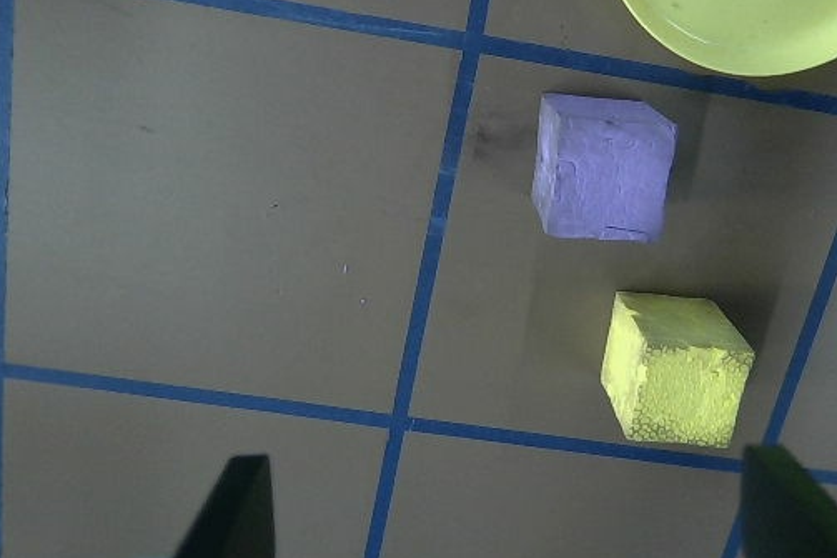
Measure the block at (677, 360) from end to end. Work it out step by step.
Actual size ≈ 8.1 cm
Opposite edges: (670, 442), (683, 299)
Apparent size = √((683 - 670)² + (442 - 299)²) = 144 px
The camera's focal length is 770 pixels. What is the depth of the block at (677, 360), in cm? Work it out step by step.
Depth = focal length × actual size / apparent size = 770 × 8.1 / 144 = 43.3 cm
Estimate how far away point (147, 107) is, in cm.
41.5
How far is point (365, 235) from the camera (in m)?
0.442
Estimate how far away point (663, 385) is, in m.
0.407
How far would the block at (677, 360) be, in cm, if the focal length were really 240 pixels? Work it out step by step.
Depth = focal length × actual size / apparent size = 240 × 8.1 / 144 = 13.5 cm
